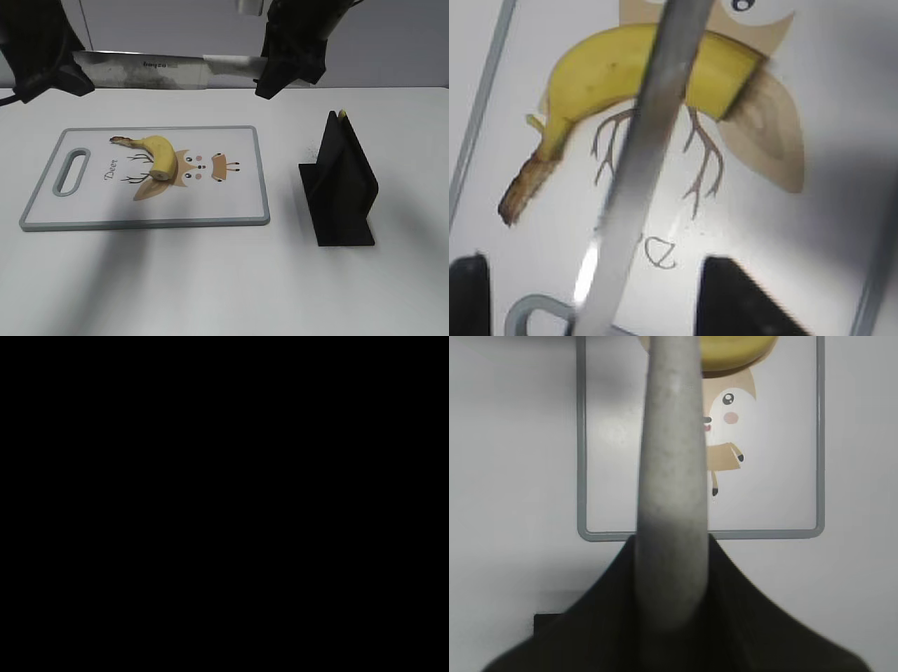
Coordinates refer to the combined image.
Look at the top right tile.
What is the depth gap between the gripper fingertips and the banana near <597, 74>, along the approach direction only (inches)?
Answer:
8.6 inches
